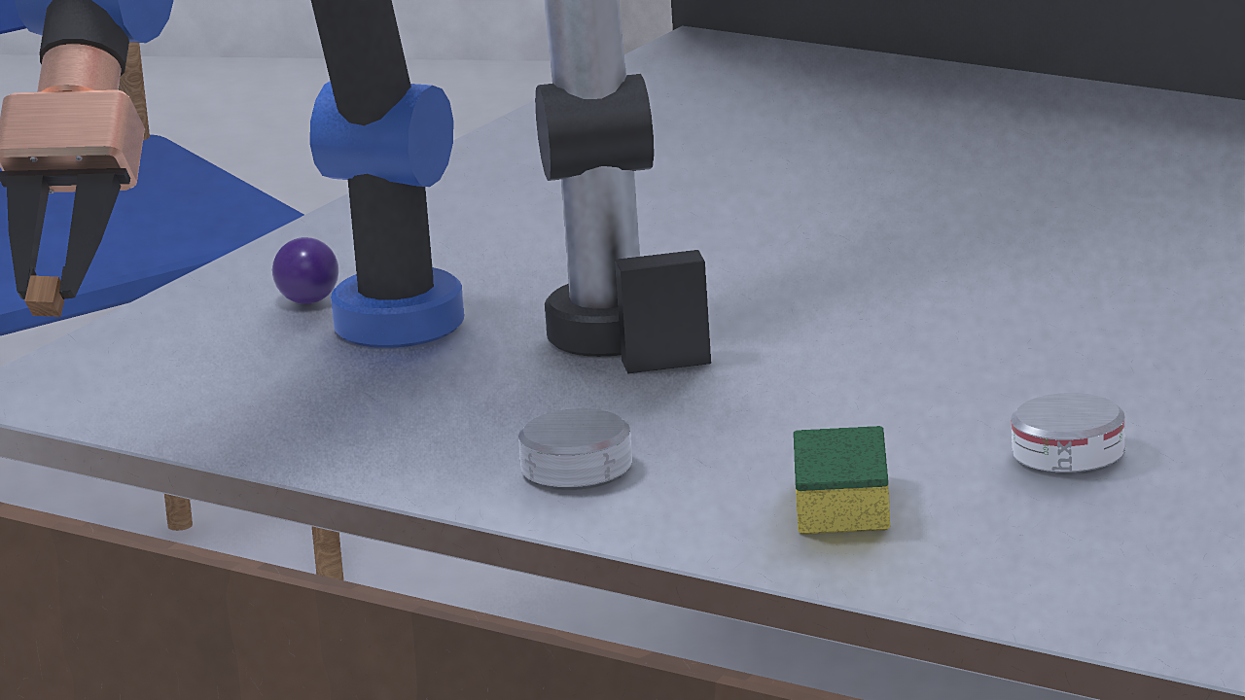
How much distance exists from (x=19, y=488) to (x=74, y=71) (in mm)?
1871

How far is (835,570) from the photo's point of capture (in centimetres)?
302.7

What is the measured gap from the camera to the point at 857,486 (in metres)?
3.07

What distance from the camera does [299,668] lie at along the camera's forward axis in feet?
9.29

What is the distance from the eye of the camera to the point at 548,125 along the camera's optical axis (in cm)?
338.4

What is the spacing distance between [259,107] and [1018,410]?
10.324ft

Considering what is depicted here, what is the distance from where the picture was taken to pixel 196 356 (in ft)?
11.52

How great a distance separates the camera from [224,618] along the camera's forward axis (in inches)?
112.41

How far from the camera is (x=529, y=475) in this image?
10.519 ft

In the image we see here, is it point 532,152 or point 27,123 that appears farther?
point 532,152

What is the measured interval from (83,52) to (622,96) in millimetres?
496

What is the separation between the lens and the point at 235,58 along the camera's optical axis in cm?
643.6

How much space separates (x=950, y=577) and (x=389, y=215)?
0.69 meters

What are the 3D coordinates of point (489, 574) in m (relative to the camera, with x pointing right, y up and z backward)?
(-0.144, -0.243, -4.586)

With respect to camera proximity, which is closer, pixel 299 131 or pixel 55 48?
pixel 55 48

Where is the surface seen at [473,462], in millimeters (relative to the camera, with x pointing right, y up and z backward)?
(-115, -86, -3258)

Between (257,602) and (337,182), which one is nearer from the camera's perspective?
(257,602)
